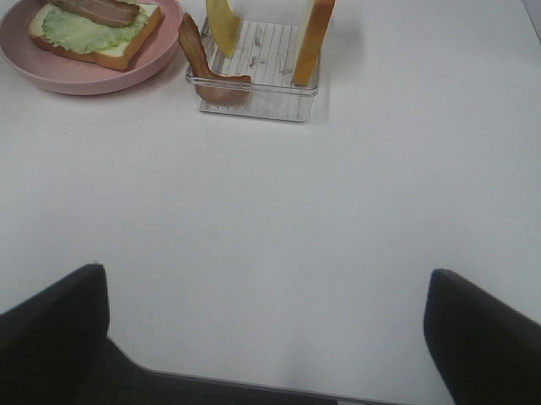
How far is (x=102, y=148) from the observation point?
1.377 feet

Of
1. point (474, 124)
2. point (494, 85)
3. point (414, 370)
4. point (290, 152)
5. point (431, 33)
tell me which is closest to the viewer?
point (414, 370)

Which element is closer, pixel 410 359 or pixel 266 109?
pixel 410 359

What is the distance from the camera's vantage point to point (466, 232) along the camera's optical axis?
1.234 ft

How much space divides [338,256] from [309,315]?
0.186ft

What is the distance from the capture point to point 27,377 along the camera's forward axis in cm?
8.1

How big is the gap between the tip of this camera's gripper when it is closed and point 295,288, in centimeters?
22.8

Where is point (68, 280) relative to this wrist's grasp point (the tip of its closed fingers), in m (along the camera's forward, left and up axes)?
(-0.018, 0.049, 0.009)

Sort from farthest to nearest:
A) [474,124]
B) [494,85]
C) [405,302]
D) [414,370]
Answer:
[494,85], [474,124], [405,302], [414,370]

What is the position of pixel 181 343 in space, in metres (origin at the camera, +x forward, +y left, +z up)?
(0.316, 0.066, -0.116)

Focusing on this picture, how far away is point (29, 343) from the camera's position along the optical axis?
3.21 inches

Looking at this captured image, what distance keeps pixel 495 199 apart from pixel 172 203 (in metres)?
0.299

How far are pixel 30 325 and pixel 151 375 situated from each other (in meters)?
0.248

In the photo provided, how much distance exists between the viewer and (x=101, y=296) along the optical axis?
4.51 inches

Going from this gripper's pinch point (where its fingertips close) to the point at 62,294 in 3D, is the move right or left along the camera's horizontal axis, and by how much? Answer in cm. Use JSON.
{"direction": "left", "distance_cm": 4.7}

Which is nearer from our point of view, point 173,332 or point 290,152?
point 173,332

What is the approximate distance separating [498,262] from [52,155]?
417 mm

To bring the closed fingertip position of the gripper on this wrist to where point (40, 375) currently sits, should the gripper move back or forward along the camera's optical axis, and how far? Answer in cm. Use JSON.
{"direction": "back", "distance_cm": 3.4}

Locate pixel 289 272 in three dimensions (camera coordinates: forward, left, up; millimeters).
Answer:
(350, -15, -71)

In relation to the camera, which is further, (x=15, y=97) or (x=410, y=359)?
(x=15, y=97)

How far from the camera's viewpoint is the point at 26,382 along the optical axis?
0.265 ft

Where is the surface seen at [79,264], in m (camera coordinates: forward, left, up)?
(0.350, 0.157, -0.063)

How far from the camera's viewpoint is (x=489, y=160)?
424 mm

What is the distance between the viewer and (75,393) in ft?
0.337

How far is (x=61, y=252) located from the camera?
1.164ft

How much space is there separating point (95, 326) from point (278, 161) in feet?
1.039

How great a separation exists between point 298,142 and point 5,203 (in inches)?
10.89
